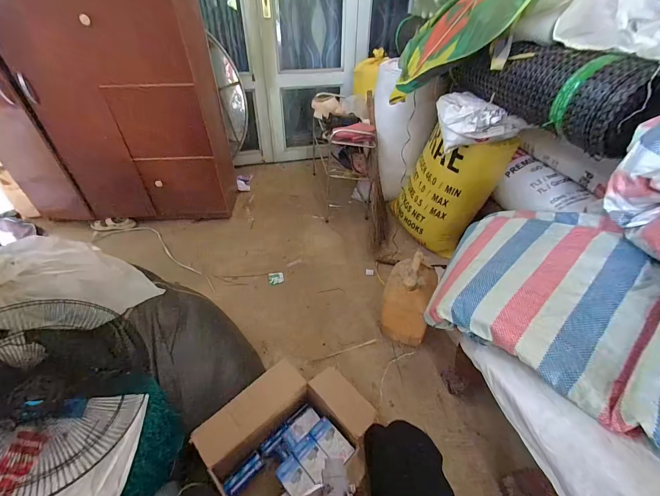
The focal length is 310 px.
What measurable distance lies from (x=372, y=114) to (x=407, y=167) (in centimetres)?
38.8

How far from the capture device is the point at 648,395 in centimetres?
55.3

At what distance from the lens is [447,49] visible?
51.65 inches

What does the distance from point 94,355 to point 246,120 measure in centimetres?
181.6

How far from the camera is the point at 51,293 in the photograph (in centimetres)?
81.3

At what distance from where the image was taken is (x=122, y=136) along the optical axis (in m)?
1.56

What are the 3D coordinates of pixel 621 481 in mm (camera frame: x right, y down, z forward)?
(510, 408, 537)

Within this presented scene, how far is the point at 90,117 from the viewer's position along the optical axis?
149.3 centimetres

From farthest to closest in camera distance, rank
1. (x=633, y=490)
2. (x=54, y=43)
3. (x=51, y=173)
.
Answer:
(x=51, y=173), (x=54, y=43), (x=633, y=490)

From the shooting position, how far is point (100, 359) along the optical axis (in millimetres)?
807

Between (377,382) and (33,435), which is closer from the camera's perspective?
(33,435)

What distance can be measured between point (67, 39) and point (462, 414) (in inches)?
86.99

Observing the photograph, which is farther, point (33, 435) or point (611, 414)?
point (33, 435)

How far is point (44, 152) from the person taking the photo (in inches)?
67.75

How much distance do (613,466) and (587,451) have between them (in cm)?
4.0

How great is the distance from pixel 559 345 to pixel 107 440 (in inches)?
41.01

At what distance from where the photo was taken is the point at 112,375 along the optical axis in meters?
0.80

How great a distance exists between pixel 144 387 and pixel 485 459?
42.40 inches

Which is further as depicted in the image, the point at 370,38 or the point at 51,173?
the point at 370,38

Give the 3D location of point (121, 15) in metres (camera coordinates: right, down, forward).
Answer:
(-0.891, -0.993, 1.308)

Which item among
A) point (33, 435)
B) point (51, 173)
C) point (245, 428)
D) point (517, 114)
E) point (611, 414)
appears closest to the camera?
point (611, 414)

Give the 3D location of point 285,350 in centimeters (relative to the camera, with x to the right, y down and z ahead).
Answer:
(-19.2, 43.5, 130.7)

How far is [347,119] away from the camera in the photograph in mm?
1705
